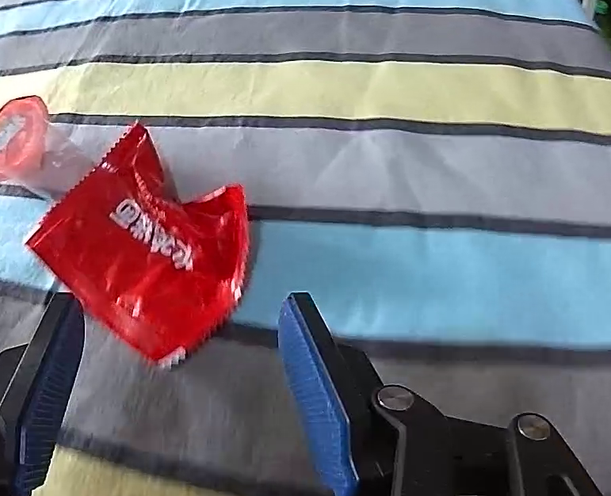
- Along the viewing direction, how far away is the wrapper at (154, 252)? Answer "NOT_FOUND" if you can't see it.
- ~185 mm
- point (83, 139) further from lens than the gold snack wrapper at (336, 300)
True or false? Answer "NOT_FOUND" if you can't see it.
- NOT_FOUND
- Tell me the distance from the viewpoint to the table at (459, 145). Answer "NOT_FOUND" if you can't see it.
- ~204 mm
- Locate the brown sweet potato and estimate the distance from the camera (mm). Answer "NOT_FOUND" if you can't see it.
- NOT_FOUND
